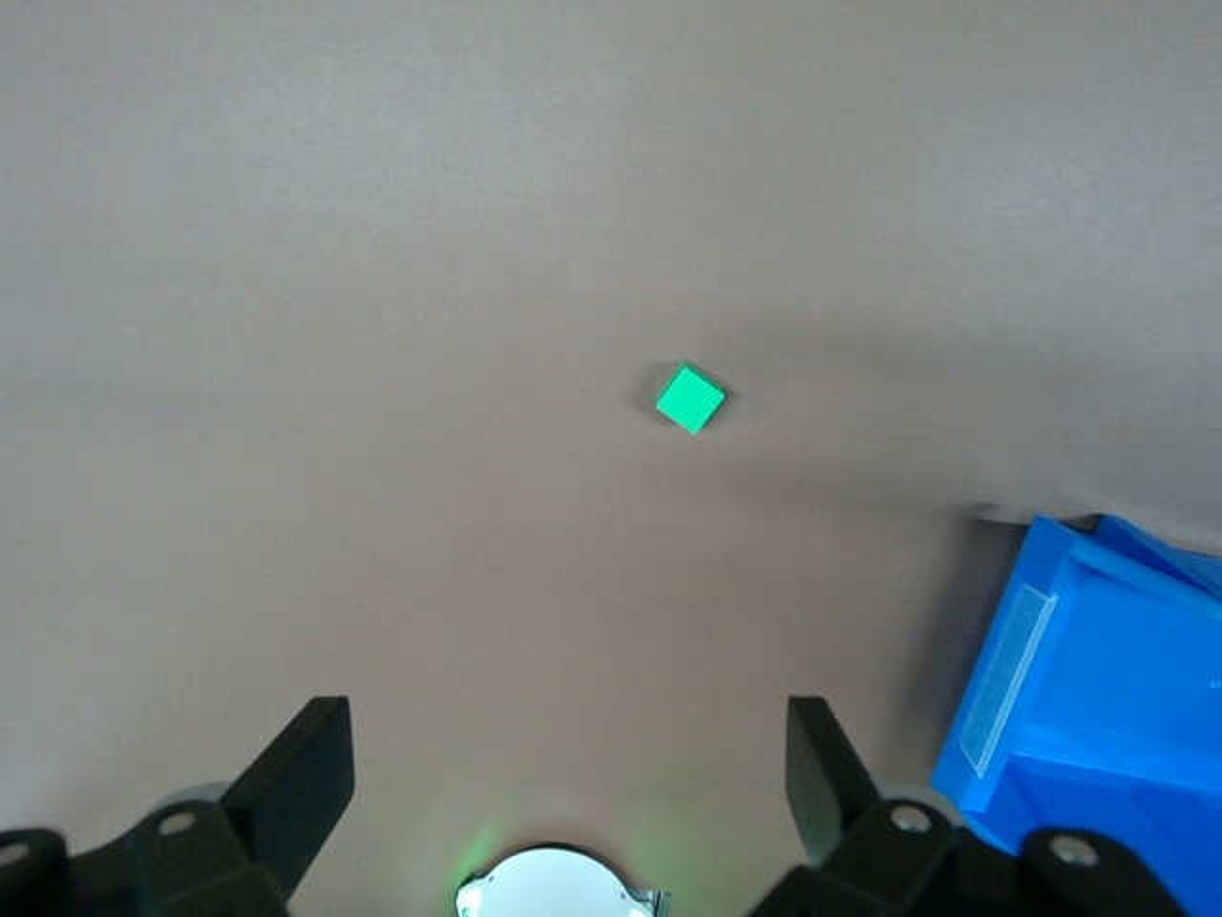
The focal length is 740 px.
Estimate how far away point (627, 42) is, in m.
0.486
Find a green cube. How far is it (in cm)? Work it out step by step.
Pixel: (690, 400)
Edge pixels: (668, 383), (712, 413)
Size in pixels = √((712 - 668)² + (413 - 383)²) = 53 px
Real size ≈ 3.8 cm
Distance = focal length · real size / size in pixels = 740 · 3.8 / 53 = 53.1 cm
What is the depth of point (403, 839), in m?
0.701
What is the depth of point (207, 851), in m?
0.098
